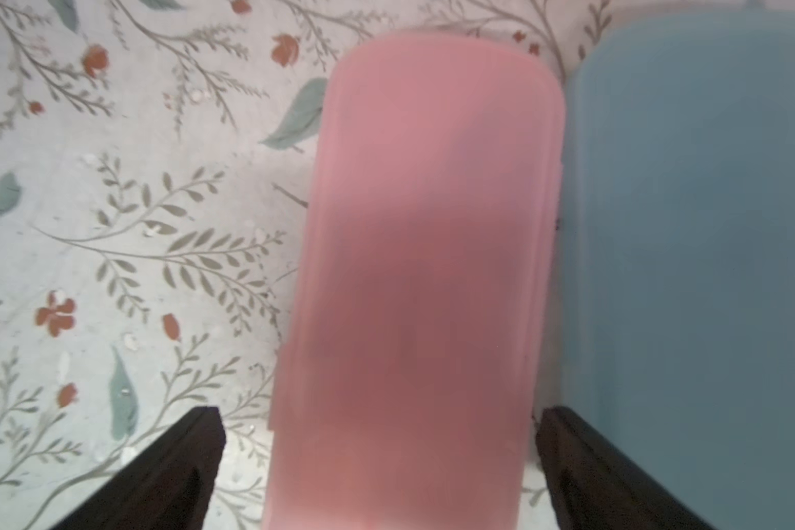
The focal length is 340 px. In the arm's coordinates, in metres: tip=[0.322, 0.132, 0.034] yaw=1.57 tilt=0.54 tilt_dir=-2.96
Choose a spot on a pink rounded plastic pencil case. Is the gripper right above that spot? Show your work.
Pink rounded plastic pencil case: pixel (409, 352)
Going straight down, the gripper lands at: (389, 396)
Gap right in the picture ≈ 0.007 m
Gap up in the picture ≈ 0.014 m
Picture right, in the arm's axes = (cos(yaw), sin(yaw)) = (cos(1.57), sin(1.57)) = (0.001, 1.000)
Picture up, in the arm's axes = (-sin(yaw), cos(yaw)) = (-1.000, 0.001)
Move = gap right * picture right + gap up * picture up = 0.007 * (0.001, 1.000) + 0.014 * (-1.000, 0.001) = (-0.014, 0.007) m
Target = tip + move = (0.322, 0.132) + (-0.014, 0.007) = (0.308, 0.139) m
Length of the move = sqrt((-0.014)^2 + 0.007^2) = 0.016 m
Lined up (within 0.02 m)? 0.016 < 0.02, so yes
